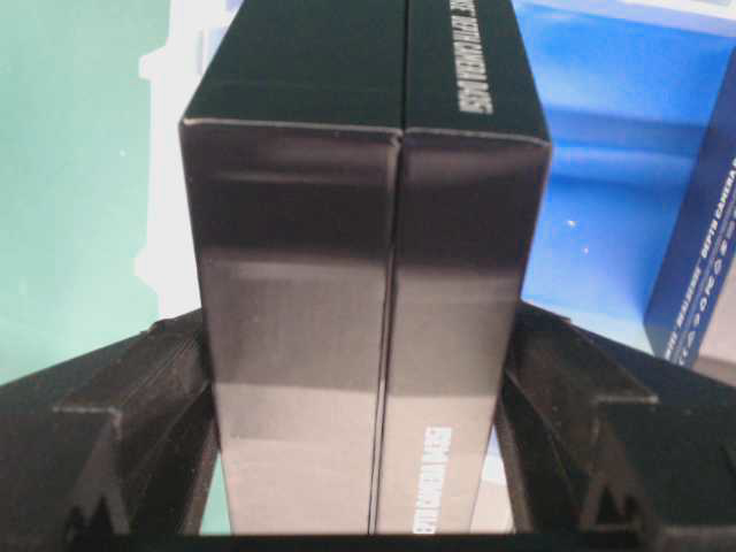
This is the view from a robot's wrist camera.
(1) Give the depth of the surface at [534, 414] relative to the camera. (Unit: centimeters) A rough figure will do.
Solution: Approx. 13 cm
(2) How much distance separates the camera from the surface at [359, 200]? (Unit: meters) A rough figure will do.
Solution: Approx. 0.10 m
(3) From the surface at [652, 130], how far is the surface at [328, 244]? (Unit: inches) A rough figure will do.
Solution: Approx. 12 in
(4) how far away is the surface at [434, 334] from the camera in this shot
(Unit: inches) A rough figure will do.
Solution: Approx. 5 in
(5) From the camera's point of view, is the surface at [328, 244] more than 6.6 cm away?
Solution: Yes
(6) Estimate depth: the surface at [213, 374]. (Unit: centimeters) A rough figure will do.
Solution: Approx. 12 cm
